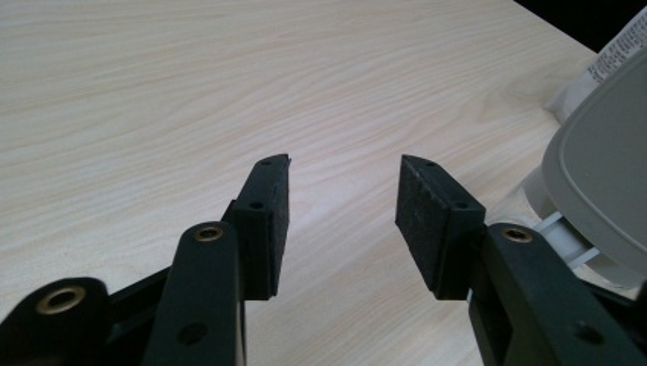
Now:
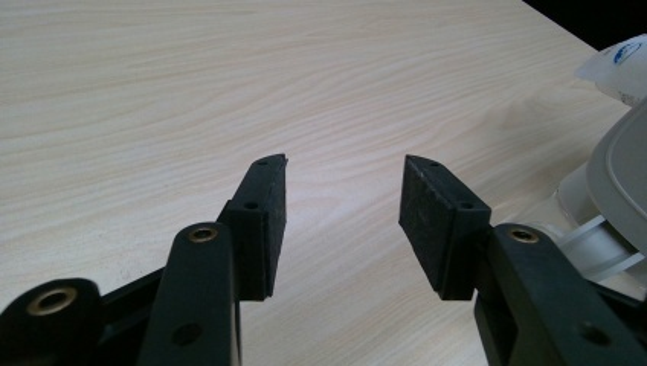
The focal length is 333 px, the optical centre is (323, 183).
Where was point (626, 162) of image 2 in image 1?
[577, 159]
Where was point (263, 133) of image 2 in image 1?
[234, 139]
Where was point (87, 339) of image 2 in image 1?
on the gripper
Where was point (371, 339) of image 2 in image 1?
[345, 342]
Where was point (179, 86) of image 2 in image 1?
[147, 95]
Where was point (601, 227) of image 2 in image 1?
[560, 223]
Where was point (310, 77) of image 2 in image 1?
[282, 79]
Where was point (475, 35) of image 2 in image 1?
[450, 28]
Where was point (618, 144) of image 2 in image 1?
[569, 141]
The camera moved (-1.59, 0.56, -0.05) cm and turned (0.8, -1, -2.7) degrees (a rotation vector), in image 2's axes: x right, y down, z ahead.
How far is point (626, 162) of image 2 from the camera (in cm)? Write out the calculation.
Same point in image 1: (577, 159)
Lens distortion: small
With the camera's turn undone = (577, 159) rotated by (-0.8, 1, 2.7) degrees = (587, 176)
Parallax in x = 587 - 626 = -39 px
Pixels from centre = 587 - 323 = 264 px
Depth = (focal length * move right - pixels from centre * move ahead) / parallax = (333 * (-1.59) - 264 * (-0.05)) / (-39) = (-529.47 - (-13.2)) / (-39) = -516.27 / (-39) = 13.2 cm
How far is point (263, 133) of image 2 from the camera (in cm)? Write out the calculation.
Same point in image 1: (234, 139)
Lens distortion: small
With the camera's turn undone = (234, 139) rotated by (-0.8, 1, 2.7) degrees = (242, 140)
Parallax in x = 242 - 263 = -21 px
Pixels from centre = 242 - 323 = -81 px
Depth = (focal length * move right - pixels from centre * move ahead) / parallax = (333 * (-1.59) - (-81) * (-0.05)) / (-21) = (-529.47 - 4.05) / (-21) = -533.52 / (-21) = 25.4 cm
